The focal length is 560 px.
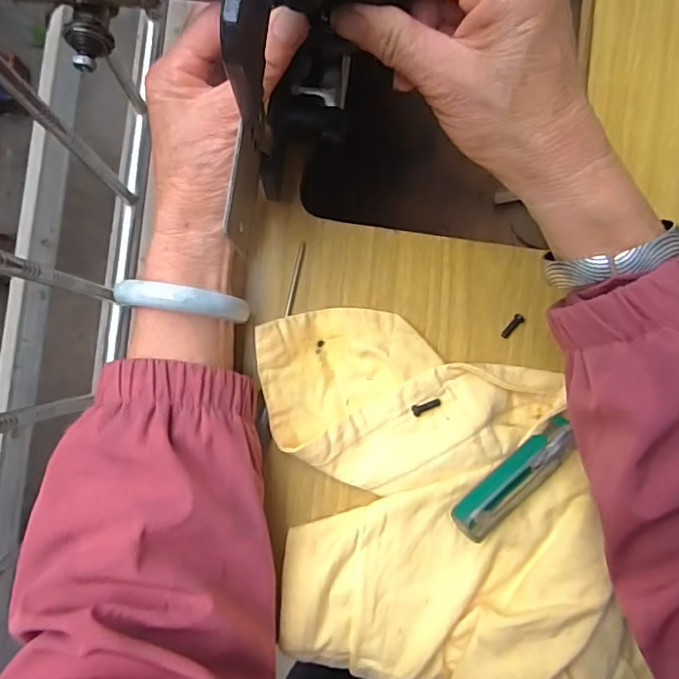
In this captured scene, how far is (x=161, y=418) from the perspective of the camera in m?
0.268

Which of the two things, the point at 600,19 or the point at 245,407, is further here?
the point at 600,19

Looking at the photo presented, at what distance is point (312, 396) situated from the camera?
13.41 inches

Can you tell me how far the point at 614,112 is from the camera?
0.376 meters

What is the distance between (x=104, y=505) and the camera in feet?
0.847

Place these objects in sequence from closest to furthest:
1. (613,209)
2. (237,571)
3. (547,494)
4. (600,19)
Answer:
1. (613,209)
2. (237,571)
3. (547,494)
4. (600,19)

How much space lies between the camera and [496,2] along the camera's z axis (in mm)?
216

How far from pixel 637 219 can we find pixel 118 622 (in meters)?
0.287

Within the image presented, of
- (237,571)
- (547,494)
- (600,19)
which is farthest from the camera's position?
(600,19)

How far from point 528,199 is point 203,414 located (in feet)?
0.613

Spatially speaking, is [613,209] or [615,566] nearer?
[613,209]

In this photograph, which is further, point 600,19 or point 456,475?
point 600,19

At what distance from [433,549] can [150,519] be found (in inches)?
6.73

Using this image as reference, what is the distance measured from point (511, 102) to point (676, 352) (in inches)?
5.01

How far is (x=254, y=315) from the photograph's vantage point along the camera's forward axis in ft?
1.140

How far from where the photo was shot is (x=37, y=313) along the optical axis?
792mm

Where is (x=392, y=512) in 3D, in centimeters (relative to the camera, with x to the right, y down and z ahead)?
(3.0, 10.0, 33.5)

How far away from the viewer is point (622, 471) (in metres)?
0.268

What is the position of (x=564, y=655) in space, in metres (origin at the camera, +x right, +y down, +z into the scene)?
(0.121, 0.169, 0.320)

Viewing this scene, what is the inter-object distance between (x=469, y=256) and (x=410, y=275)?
0.132 feet

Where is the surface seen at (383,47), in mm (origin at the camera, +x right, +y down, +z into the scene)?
(20, -133, 247)

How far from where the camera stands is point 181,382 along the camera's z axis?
27.8 centimetres

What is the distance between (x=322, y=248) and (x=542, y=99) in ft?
0.520
